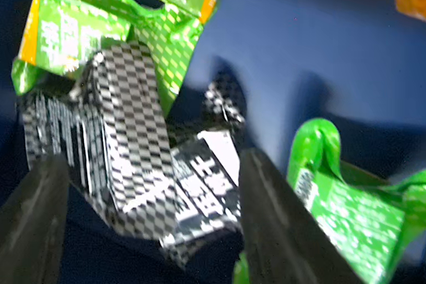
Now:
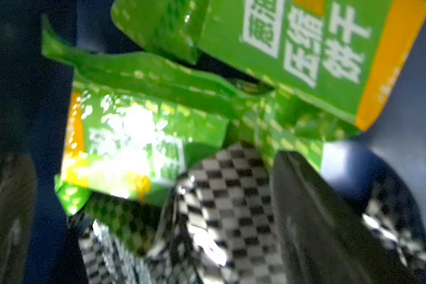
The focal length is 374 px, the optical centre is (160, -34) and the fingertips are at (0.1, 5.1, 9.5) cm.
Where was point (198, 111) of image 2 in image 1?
[113, 15]
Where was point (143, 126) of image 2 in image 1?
[78, 23]
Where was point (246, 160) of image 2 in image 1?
[140, 51]
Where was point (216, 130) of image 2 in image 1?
[122, 29]
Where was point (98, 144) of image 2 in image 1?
[46, 33]
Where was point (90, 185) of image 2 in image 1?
[37, 63]
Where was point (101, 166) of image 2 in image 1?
[46, 50]
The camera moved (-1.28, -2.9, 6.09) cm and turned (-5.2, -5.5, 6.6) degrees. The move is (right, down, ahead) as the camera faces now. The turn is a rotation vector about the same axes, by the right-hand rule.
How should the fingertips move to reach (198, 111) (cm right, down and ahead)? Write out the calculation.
In image 1: (113, 15)
Lens distortion: small
Without the rotation = (113, 15) rotated by (5.2, 5.5, -6.6) degrees = (153, -16)
Parallax in y = -16 - 111 = -127 px
Pixels from centre = -16 - (-34) = 18 px
Depth = (focal length × move down - pixels from centre × move ahead) / parallax = (374 × (-2.9) - 18 × 6.09) / (-127) = (-1084.6 - 109.62) / (-127) = -1194.22 / (-127) = 9.4 cm
Right of the camera ≈ 1.0 cm
Down from the camera ≈ 3.4 cm
From the fingertips = (right, down, depth) - fingertips = (1.0, 3.4, 9.4) - (0.1, 5.1, 9.5) = (0.9, -1.7, -0.1) cm
If I closed now, would that point be between the fingertips? maybe
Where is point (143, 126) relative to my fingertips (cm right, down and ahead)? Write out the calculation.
In image 1: (78, 23)
Lens distortion: small
Without the rotation = (78, 23) rotated by (5.2, 5.5, -6.6) degrees = (121, -5)
Parallax in y = -5 - 126 = -131 px
Pixels from centre = -5 - (-34) = 29 px
Depth = (focal length × move down - pixels from centre × move ahead) / parallax = (374 × (-2.9) - 29 × 6.09) / (-131) = (-1084.6 - 176.61) / (-131) = -1261.21 / (-131) = 9.6 cm
Right of the camera ≈ -0.4 cm
Down from the camera ≈ 3.9 cm
From the fingertips = (right, down, depth) - fingertips = (-0.4, 3.9, 9.6) - (0.1, 5.1, 9.5) = (-0.5, -1.2, 0.1) cm
If I closed now, would that point be between the fingertips? maybe
